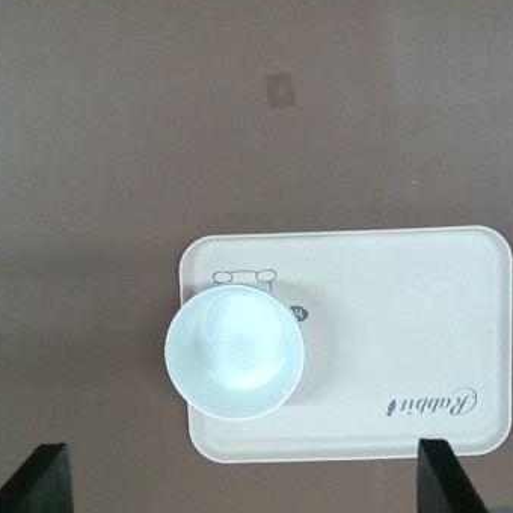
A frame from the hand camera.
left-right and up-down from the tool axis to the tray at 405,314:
right 12.3 cm / down 4.9 cm
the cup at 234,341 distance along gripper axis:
37.0 cm
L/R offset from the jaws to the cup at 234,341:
left 3.6 cm
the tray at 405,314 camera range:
54.8 cm
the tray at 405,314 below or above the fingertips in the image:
above
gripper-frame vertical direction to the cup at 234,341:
down
